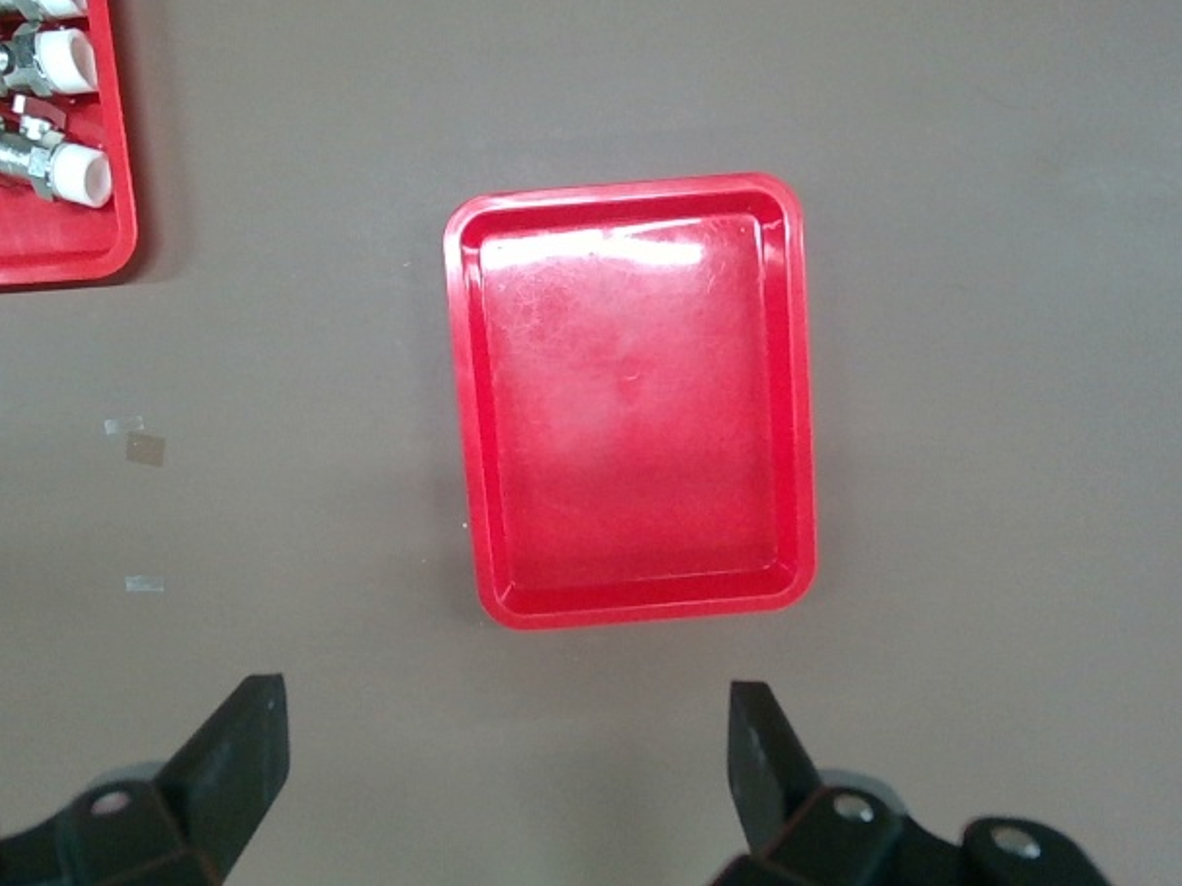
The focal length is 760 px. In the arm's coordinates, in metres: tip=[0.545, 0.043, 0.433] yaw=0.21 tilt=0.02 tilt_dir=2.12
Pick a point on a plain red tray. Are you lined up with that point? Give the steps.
Plain red tray: pixel (630, 313)
Where the gripper would land: (550, 446)
Error right in the picture ≈ 0.065 m
Error up in the picture ≈ 0.103 m
Picture right, in the arm's axes = (cos(yaw), sin(yaw)) = (cos(0.21), sin(0.21)) = (0.978, 0.208)
Picture up, in the arm's axes = (-sin(yaw), cos(yaw)) = (-0.208, 0.978)
Move = error right * picture right + error up * picture up = 0.065 * (0.978, 0.208) + 0.103 * (-0.208, 0.978) = (0.042, 0.114) m
Goal = tip + move = (0.545, 0.043) + (0.042, 0.114) = (0.587, 0.157) m
Distance to move = sqrt(0.042^2 + 0.114^2) = 0.121 m
Lined up (within 0.02 m)? 0.121 >= 0.02, so no
